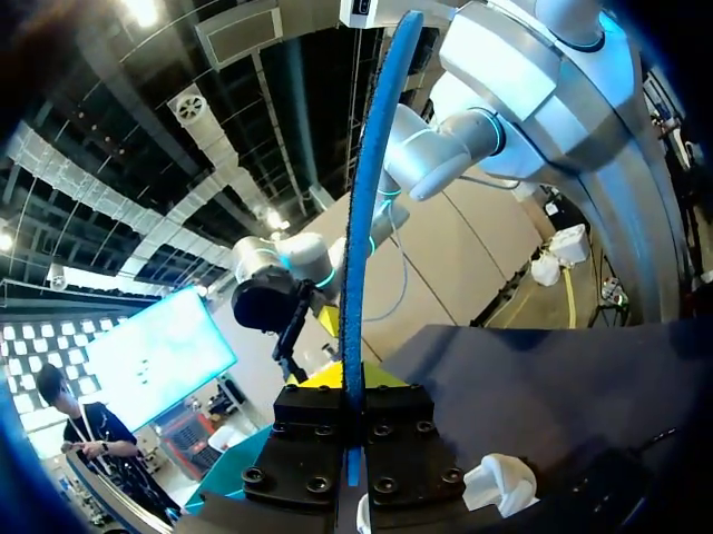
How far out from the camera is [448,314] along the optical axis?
2.191 metres

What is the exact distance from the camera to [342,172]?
24.195ft

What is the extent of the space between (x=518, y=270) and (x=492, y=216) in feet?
2.314

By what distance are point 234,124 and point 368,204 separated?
5.026 metres

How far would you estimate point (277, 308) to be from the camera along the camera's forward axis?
0.318 meters

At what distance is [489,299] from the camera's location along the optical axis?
2238 millimetres

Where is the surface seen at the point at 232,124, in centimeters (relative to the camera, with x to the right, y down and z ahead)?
(-235.6, -286.9, 342.6)

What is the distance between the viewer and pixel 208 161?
3.787m

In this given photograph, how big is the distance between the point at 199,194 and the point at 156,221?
1.140 metres

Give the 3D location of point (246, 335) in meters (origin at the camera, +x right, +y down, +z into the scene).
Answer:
(-1.183, 0.691, 2.336)

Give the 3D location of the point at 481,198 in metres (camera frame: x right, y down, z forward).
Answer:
(1.437, -0.837, 2.290)

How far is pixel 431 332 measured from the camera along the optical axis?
2.993 ft

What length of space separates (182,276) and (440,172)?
25.577 feet

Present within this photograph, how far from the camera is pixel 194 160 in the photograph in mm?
3481

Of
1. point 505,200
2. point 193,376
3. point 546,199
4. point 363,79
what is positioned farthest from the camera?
point 363,79

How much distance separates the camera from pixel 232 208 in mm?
5473

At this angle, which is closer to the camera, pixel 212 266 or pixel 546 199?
pixel 546 199

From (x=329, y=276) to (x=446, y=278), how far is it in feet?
6.433

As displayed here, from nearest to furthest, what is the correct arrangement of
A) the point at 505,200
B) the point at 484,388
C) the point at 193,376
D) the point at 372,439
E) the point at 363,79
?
the point at 372,439
the point at 484,388
the point at 193,376
the point at 505,200
the point at 363,79

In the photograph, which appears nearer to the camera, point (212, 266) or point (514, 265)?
point (514, 265)

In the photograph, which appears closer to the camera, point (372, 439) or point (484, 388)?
point (372, 439)

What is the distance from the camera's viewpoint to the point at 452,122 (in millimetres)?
384

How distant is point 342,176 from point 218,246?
4.541 m
